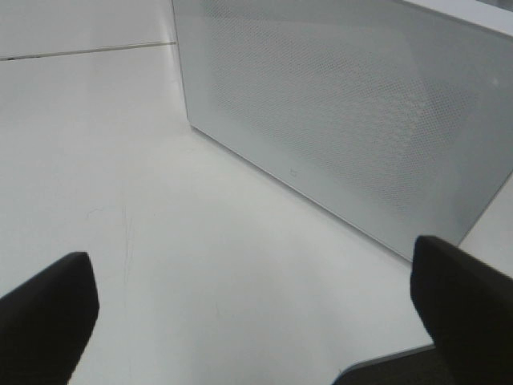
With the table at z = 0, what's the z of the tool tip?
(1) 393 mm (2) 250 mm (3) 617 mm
2
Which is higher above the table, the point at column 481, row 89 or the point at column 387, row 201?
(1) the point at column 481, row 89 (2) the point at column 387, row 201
1
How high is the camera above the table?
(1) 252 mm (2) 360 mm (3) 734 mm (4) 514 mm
2
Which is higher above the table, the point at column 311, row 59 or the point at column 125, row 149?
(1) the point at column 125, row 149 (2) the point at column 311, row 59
2
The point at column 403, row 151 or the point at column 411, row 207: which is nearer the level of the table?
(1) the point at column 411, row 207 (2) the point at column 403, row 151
1
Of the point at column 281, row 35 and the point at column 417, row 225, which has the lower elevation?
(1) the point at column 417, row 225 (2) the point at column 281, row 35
1
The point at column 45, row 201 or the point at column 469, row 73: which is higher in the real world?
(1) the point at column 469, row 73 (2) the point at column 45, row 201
1
